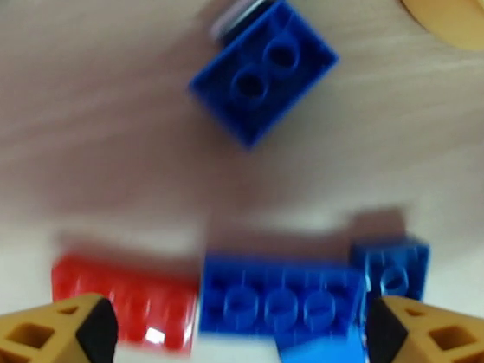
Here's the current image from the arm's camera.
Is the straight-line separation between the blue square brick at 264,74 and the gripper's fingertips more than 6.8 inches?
no

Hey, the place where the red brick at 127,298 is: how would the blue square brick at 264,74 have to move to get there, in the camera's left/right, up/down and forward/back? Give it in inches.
2.1 inches to the left; 3.4 inches down; 0.1 inches forward

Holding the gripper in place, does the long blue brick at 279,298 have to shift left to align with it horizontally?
yes

